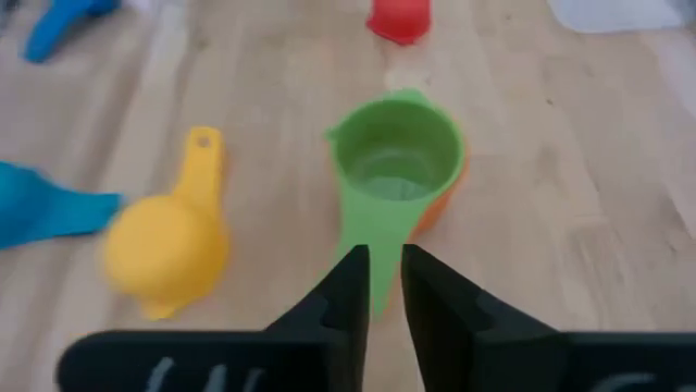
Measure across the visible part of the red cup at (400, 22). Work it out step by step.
Actual size: about 5.9 cm
Edge pixels: (368, 22), (430, 22)
Size in the image = 430 - 368 = 62 px
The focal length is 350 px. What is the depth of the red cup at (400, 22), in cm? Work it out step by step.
Distance from the camera = focal length * actual size / size in the image = 350 * 5.9 / 62 = 33.3 cm
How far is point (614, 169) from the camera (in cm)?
25.0
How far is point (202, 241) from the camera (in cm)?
21.5
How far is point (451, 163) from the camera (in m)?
0.213
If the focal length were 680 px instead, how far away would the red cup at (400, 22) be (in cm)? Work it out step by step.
Distance from the camera = focal length * actual size / size in the image = 680 * 5.9 / 62 = 64.7 cm
